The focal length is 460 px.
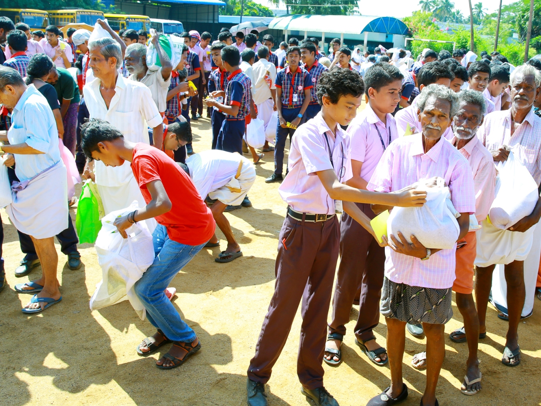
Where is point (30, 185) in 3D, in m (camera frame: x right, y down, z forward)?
(-1.97, -0.15, 3.72)

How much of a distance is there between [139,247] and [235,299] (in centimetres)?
137

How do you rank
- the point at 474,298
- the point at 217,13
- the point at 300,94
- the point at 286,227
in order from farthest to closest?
the point at 217,13
the point at 300,94
the point at 474,298
the point at 286,227

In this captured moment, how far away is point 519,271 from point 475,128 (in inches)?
48.0

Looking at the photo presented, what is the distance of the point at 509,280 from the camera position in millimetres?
3475

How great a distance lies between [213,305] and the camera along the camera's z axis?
4022 mm

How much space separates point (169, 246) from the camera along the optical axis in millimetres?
3030

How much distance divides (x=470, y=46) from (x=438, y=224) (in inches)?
1154

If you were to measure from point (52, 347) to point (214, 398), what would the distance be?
1352 millimetres

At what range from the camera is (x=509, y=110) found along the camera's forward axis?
11.8 feet

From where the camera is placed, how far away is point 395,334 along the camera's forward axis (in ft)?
8.96

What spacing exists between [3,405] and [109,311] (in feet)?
3.91

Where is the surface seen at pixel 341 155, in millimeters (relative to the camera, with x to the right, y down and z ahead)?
(413, -276, 2697)

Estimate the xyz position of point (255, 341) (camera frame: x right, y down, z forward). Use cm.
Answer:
(-11, 107, 354)

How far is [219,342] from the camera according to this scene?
350 cm

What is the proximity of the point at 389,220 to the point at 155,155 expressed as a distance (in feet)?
4.70

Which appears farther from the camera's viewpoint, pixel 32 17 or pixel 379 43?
pixel 379 43

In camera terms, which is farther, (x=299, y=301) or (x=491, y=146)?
(x=491, y=146)

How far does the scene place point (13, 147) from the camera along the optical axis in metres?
3.46

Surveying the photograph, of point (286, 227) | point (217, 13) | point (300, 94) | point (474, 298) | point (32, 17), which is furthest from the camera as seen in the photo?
point (217, 13)

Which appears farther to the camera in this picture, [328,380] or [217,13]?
[217,13]

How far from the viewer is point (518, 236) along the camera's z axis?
11.0 feet

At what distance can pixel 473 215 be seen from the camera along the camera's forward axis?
275 centimetres
